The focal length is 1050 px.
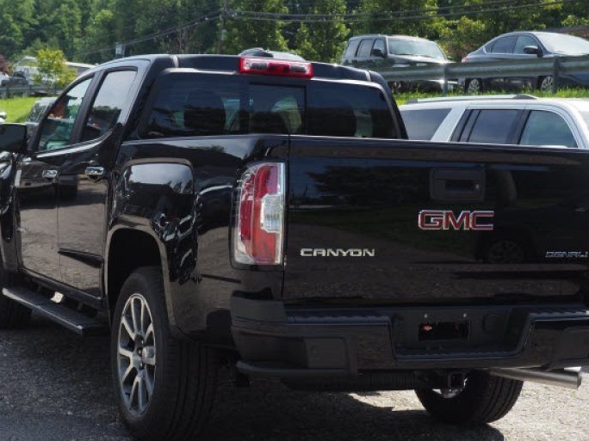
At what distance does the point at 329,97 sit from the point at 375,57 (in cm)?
2181

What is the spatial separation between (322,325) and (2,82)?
6791cm

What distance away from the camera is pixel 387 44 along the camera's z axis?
2813 centimetres

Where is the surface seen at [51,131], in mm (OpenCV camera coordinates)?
(-1657, -610, 7132)

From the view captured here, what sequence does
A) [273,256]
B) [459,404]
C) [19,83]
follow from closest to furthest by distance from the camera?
1. [273,256]
2. [459,404]
3. [19,83]

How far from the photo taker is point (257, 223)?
165 inches

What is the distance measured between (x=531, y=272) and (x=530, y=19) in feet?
134

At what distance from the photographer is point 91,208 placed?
593cm

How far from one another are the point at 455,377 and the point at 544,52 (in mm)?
19555

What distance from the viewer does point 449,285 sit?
14.8 ft

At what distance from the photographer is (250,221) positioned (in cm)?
421

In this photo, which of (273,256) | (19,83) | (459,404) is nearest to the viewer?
(273,256)

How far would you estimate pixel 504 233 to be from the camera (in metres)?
4.61

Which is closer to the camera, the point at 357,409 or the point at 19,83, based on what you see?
the point at 357,409

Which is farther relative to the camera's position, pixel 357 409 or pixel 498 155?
pixel 357 409

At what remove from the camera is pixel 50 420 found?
17.9ft

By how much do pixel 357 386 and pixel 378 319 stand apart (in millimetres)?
392

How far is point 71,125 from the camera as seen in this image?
679cm

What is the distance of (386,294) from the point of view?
4.38 meters

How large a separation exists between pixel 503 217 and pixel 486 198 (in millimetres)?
121

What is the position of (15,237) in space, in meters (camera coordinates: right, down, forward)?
(-1.96, 0.12, 7.33)

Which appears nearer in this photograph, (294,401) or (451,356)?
(451,356)

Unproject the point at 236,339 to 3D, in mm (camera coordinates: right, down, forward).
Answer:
(-237, 485, 4275)
